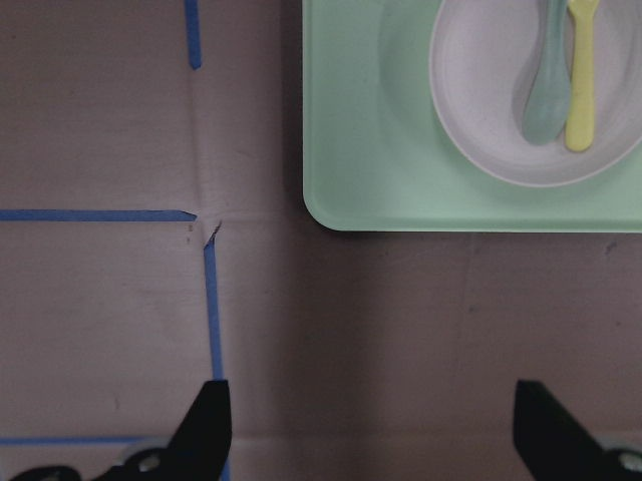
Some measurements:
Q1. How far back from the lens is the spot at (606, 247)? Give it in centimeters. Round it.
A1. 43 centimeters

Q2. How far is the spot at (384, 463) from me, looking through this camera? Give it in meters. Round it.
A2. 0.49 meters

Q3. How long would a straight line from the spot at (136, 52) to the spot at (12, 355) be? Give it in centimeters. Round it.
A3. 30 centimeters

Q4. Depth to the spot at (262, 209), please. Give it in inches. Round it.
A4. 16 inches

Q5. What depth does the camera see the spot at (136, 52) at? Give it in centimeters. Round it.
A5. 36 centimeters

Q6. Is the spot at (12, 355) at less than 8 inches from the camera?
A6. Nope

